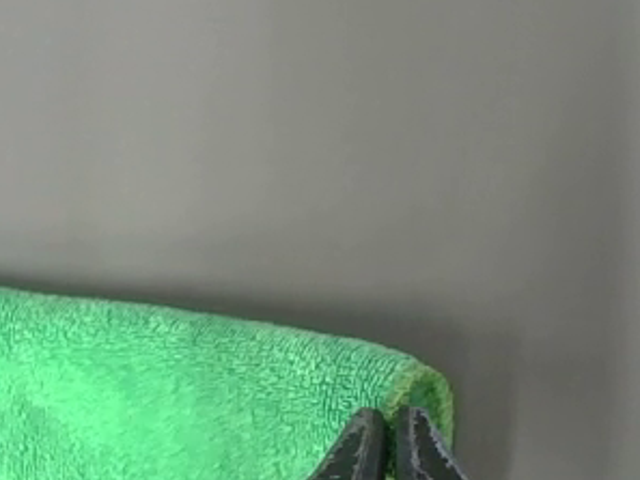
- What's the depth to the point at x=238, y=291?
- It's about 188 mm away.
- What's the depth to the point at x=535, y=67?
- It's about 162 mm away.
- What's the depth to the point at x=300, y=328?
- It's about 182 mm away.
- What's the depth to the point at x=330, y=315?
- It's about 180 mm away.
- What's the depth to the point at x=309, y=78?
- It's about 181 mm away.
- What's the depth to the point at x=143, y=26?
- It's about 197 mm away.
